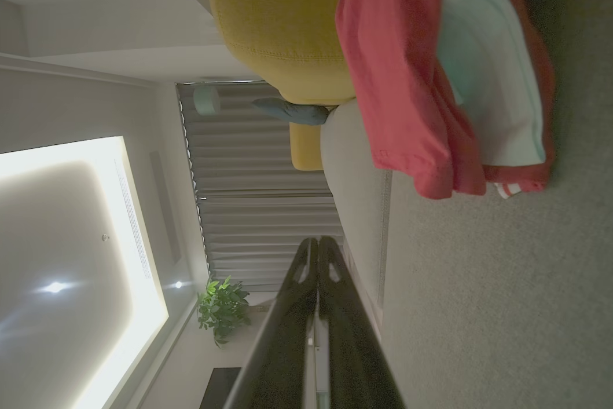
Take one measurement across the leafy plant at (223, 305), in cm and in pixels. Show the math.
True span ≈ 74.1 cm
Edges: (199, 327), (243, 289)
Span in the image = √((243 − 199)² + (327 − 289)²) = 58 px
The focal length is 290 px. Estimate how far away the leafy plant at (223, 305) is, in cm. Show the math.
Depth = focal length × true span ÷ span in the image = 290 × 74.1 ÷ 58 = 370.5 cm
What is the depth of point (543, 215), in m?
0.145
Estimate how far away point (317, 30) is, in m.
0.467
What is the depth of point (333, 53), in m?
0.490
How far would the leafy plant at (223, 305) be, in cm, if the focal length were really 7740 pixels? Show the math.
Depth = focal length × true span ÷ span in the image = 7740 × 74.1 ÷ 58 = 9888.5 cm
